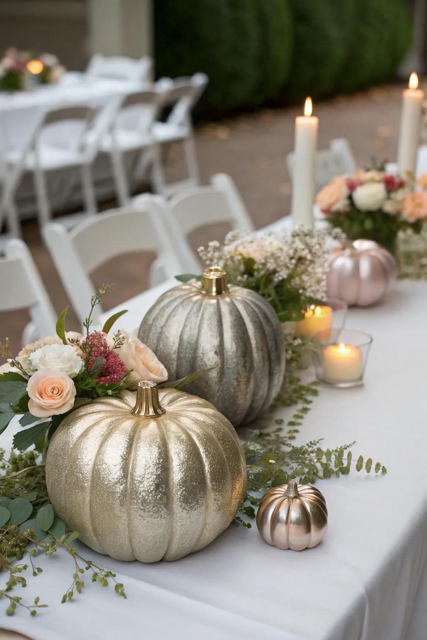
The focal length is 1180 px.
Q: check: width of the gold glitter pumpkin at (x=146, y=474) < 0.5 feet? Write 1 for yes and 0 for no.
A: 0
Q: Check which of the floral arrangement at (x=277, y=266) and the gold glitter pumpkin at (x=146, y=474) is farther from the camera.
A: The floral arrangement
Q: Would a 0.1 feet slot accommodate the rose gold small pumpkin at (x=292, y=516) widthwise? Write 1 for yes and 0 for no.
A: 0
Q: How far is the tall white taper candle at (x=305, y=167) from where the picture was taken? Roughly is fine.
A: Roughly 7 feet
